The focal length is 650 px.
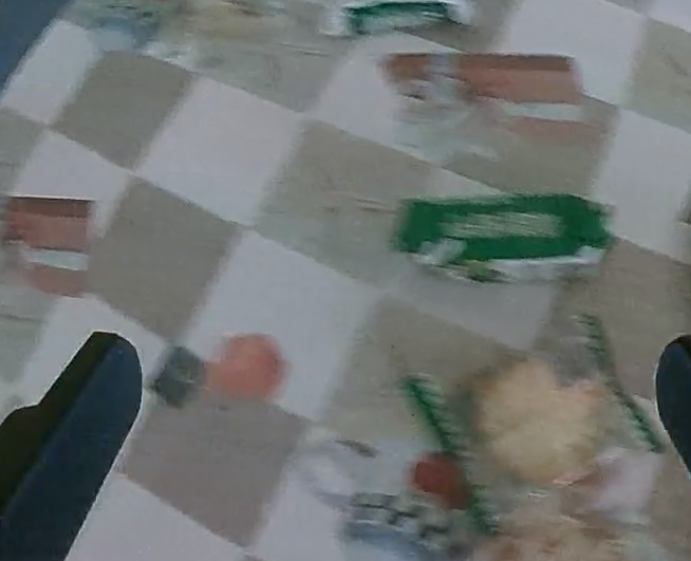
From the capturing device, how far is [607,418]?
0.225 m

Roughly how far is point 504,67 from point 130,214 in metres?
0.193

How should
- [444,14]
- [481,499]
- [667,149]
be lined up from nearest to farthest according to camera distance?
[481,499] → [667,149] → [444,14]

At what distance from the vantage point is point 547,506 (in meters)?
0.236

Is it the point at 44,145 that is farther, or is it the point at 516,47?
the point at 44,145

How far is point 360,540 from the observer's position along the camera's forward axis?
243mm

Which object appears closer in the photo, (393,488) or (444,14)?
(393,488)

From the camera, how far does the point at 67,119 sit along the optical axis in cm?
32.1

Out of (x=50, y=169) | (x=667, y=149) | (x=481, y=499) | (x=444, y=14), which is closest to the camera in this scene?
(x=481, y=499)

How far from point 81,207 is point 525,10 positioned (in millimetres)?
246

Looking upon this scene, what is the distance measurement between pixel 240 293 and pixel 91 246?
8.1 centimetres

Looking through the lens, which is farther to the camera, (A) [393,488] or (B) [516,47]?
(B) [516,47]

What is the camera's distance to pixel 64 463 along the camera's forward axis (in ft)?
0.278

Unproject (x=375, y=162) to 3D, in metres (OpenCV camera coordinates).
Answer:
(0.013, -0.053, 0.288)

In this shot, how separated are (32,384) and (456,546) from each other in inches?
7.89

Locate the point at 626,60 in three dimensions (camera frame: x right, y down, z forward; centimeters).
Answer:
(13.7, -10.4, 28.3)

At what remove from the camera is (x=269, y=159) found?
29.6 centimetres

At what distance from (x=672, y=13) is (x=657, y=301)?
15.7cm

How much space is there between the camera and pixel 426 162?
0.284m

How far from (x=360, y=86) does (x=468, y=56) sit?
55 mm

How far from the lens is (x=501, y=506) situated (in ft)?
0.783

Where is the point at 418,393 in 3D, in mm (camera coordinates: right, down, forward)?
(29, 46, 257)

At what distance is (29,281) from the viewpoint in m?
0.296
